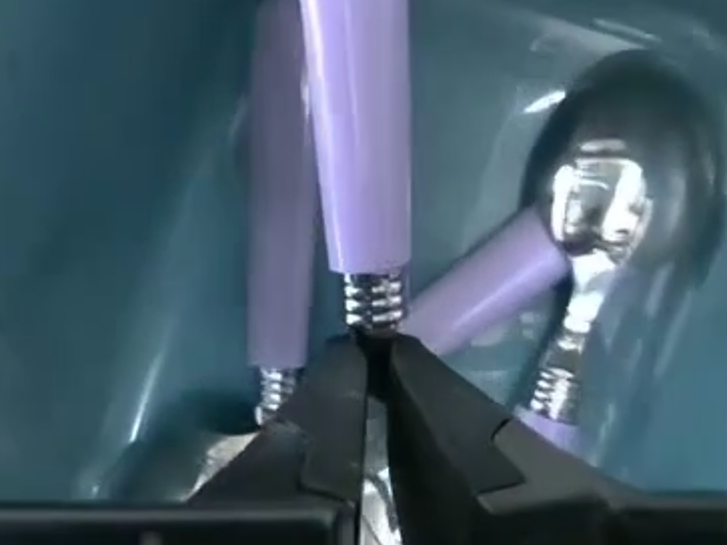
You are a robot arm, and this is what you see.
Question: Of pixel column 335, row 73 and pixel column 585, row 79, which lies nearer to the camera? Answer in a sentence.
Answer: In the comparison between pixel column 335, row 73 and pixel column 585, row 79, the closer to the camera is pixel column 335, row 73.

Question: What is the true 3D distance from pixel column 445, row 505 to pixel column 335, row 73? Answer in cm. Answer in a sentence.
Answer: Between pixel column 445, row 505 and pixel column 335, row 73, the distance is 5.5 cm.

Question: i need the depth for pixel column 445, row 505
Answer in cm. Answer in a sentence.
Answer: From where the picture was taken, pixel column 445, row 505 is about 6.7 cm away.

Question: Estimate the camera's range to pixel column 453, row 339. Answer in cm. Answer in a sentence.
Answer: From the lens, pixel column 453, row 339 is about 14.3 cm away.

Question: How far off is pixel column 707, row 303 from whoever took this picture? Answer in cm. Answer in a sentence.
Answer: Seen from the camera, pixel column 707, row 303 lies at a depth of 14.6 cm.

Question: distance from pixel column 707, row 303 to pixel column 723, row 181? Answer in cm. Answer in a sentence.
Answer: As the crow flies, pixel column 707, row 303 to pixel column 723, row 181 is 2.8 cm.

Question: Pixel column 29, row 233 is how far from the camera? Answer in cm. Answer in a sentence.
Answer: Pixel column 29, row 233 lies at roughly 10.6 cm from the camera.

